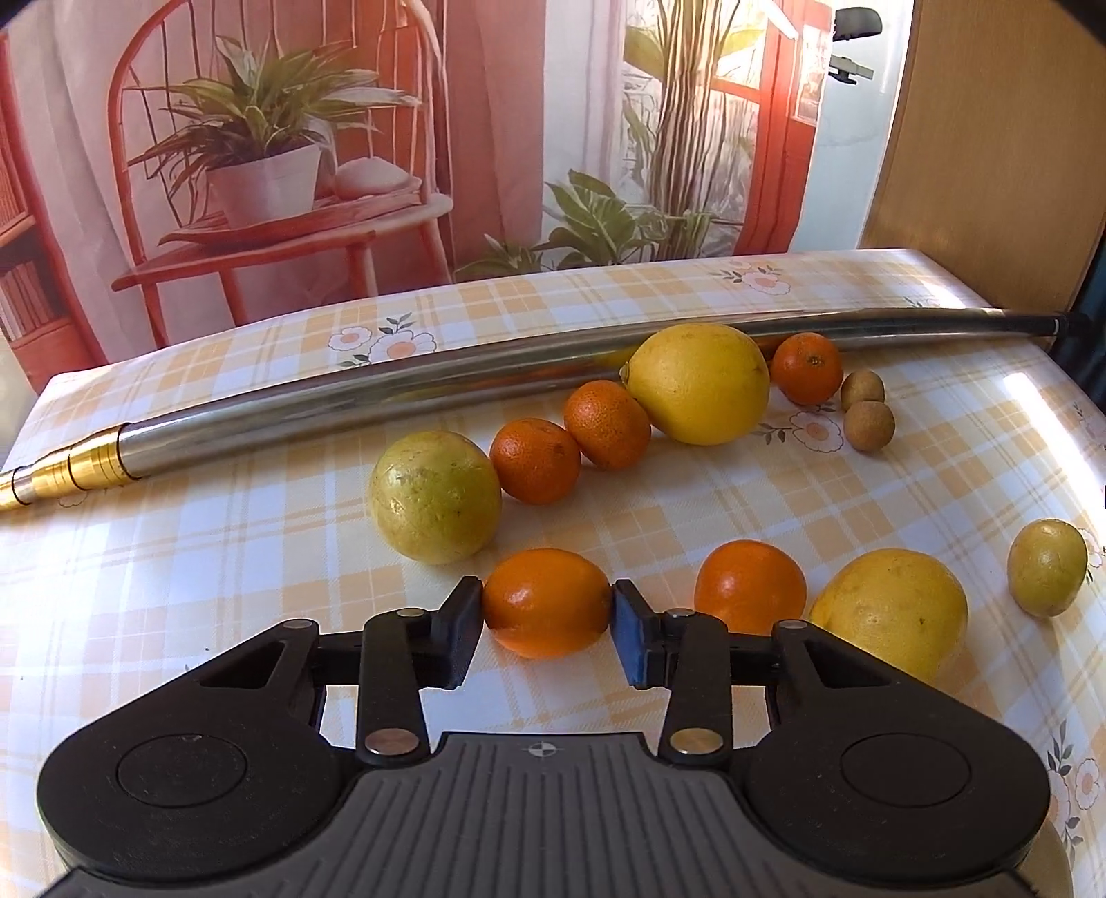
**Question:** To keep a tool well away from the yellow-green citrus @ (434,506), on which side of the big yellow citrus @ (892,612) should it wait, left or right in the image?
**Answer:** Right.

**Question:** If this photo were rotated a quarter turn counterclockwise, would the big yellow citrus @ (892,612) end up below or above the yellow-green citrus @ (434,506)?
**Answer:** Above.

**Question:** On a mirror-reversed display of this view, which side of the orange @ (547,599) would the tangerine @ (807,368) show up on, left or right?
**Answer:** Left.

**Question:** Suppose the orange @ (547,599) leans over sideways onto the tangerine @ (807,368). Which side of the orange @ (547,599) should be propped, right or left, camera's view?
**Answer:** Right.

